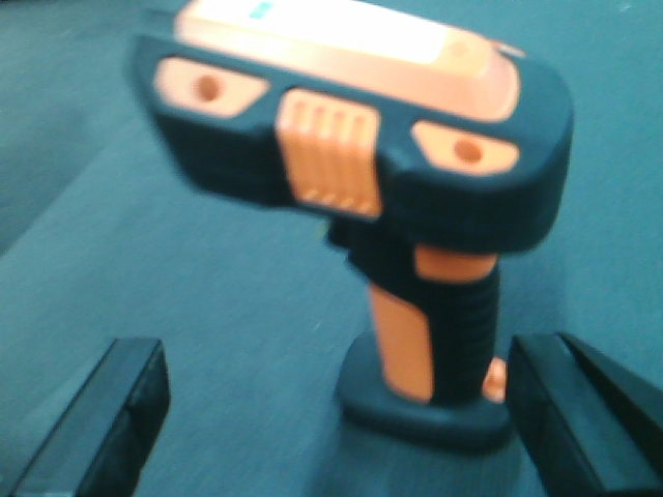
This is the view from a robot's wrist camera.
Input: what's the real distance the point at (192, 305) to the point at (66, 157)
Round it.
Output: 10 inches
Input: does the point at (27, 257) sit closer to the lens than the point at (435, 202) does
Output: no
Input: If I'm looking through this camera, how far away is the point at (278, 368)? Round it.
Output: 11 inches
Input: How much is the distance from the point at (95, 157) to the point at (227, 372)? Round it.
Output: 11 inches
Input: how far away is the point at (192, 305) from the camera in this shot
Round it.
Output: 13 inches
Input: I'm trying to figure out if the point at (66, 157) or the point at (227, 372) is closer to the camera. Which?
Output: the point at (227, 372)
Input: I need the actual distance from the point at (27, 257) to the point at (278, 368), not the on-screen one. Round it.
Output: 9 inches
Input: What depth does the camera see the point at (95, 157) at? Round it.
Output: 19 inches
